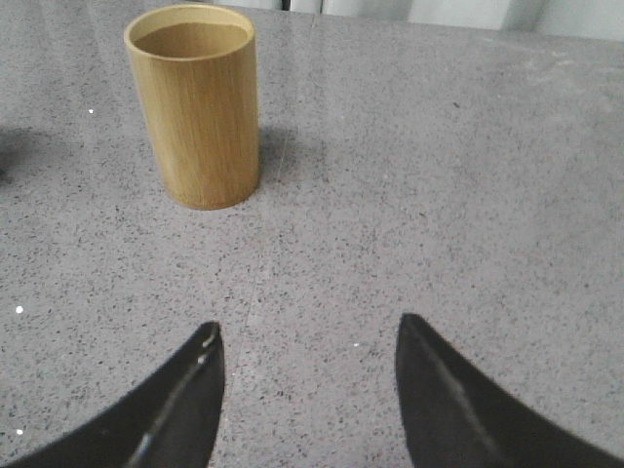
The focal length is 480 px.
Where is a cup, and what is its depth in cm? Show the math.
Pixel: (200, 121)
Endpoints: (145, 119), (256, 91)
Apparent size = √((256 - 145)² + (119 - 91)²) = 114 px
Actual size ≈ 7.8 cm
Depth = focal length × actual size / apparent size = 480 × 7.8 / 114 = 32.8 cm
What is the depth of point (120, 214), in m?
0.370
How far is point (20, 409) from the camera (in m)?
0.266
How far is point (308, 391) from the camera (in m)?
0.280
